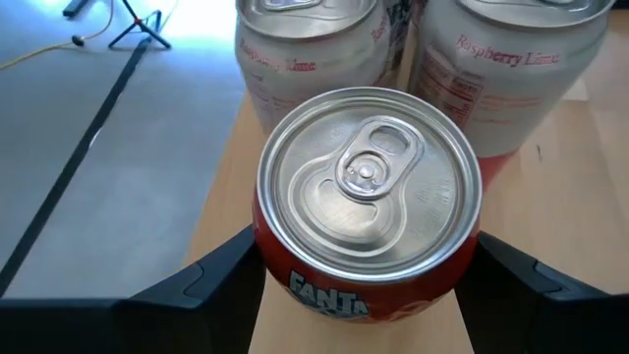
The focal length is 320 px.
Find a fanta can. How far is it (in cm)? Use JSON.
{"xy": [369, 212], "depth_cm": 7.2}
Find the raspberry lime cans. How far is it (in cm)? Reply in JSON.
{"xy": [511, 68], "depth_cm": 10.7}
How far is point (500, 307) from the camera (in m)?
0.06
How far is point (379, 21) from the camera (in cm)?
11.6
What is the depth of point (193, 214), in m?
1.24
